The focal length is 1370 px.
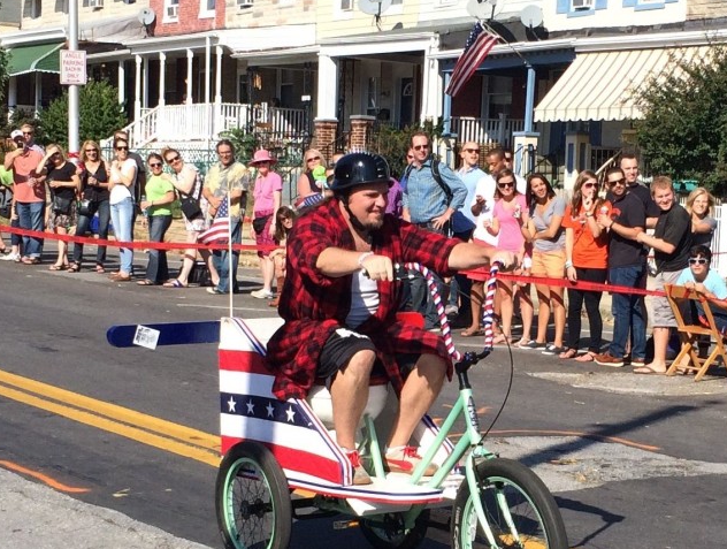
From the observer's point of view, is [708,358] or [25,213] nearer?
[708,358]

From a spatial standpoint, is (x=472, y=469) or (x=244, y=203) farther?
(x=244, y=203)

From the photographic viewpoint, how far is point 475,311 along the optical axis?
50.3 ft

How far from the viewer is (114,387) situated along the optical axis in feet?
36.2

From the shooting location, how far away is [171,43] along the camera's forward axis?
1574 inches

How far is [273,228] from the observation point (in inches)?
685

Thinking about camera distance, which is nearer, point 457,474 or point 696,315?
point 457,474

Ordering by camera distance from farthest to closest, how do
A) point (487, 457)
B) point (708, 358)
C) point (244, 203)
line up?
point (244, 203), point (708, 358), point (487, 457)

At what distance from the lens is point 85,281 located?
1876 cm

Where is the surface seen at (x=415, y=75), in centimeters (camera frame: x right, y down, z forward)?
(136, -517, 3569)

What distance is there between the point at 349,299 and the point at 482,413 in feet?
13.9

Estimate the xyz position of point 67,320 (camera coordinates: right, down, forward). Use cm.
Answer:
(-316, 49, 1473)

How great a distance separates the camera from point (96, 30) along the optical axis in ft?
140

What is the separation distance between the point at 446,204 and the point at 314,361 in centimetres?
924

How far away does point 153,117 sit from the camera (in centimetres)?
4007

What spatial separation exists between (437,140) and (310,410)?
24.6 metres

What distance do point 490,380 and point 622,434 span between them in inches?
94.7

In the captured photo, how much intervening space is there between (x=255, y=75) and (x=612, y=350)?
90.8 feet

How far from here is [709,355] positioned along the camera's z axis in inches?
522

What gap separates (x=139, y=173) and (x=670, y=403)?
425 inches

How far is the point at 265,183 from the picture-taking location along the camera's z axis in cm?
1755

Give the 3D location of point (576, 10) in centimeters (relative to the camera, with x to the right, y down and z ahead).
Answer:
(469, -579, 3008)

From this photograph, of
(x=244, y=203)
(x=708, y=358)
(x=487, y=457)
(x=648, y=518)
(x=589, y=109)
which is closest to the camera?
(x=487, y=457)
